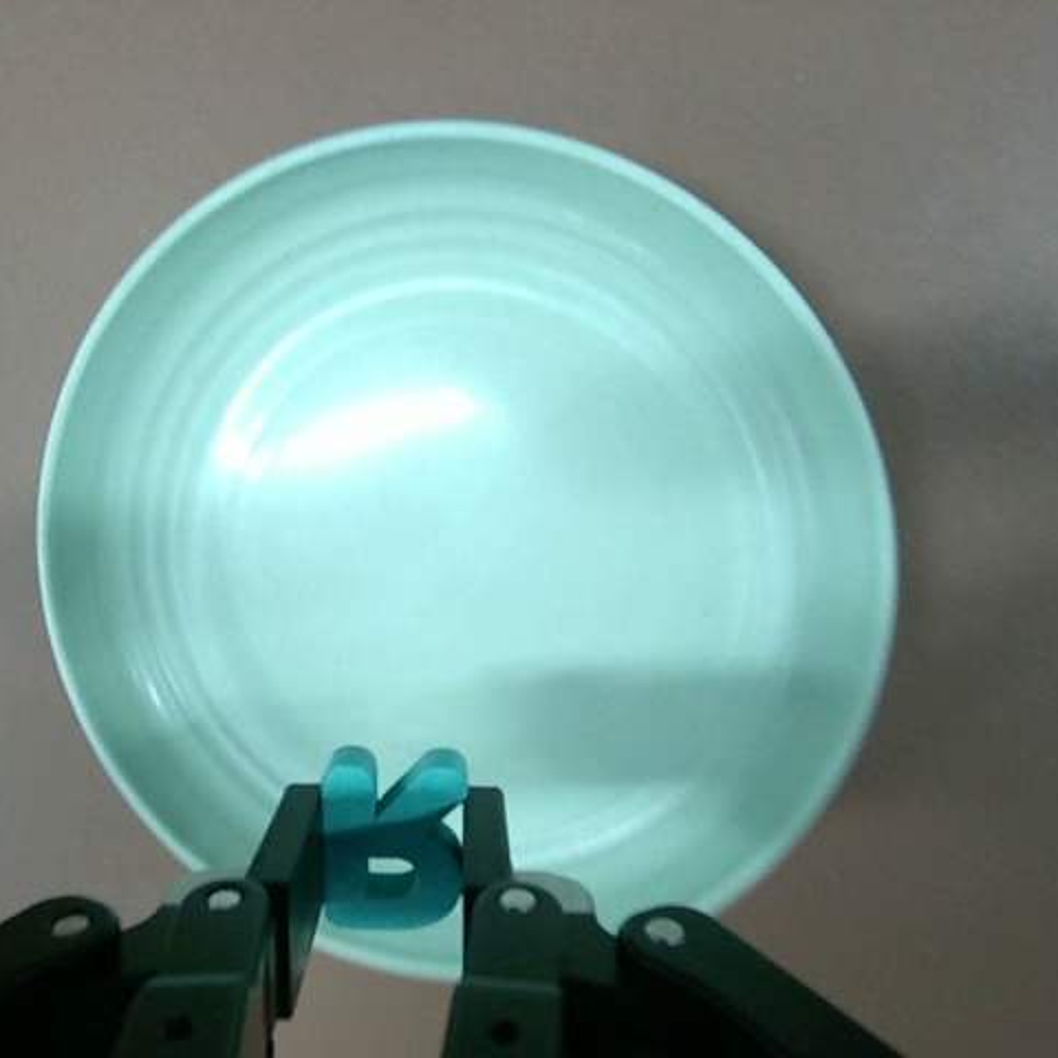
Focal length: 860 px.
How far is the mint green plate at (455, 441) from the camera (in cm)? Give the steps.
Physical size ~ 19.6 cm
Opposite edges: (46, 452), (893, 573)
Apparent size = sqrt((893 - 46)**2 + (573 - 452)**2) = 856 px
Distance from the camera = focal length * physical size / apparent size = 860 * 19.6 / 856 = 19.7 cm
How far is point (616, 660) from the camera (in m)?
0.212
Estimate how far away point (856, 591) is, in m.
0.181
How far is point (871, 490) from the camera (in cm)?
17.4
